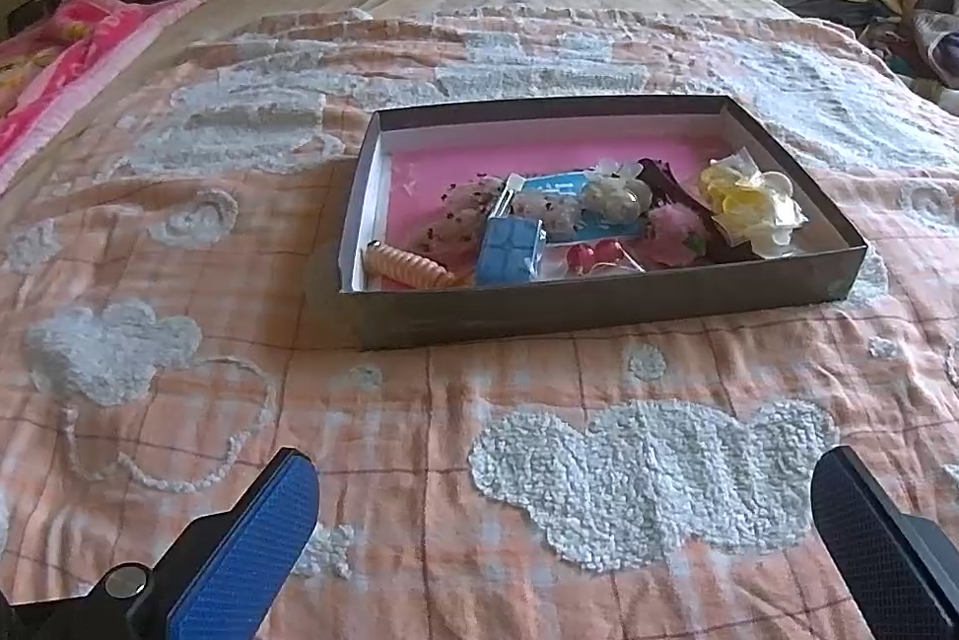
distance from camera to the blue block near (x=510, y=251)?
(A) 4.3 inches
(B) 12.2 inches
(C) 7.3 inches
(D) 20.4 inches
=> (B) 12.2 inches
Determine the physical width of the blue block near (x=510, y=251).
(A) 0.6 inches
(B) 0.3 inches
(C) 1.2 inches
=> (C) 1.2 inches
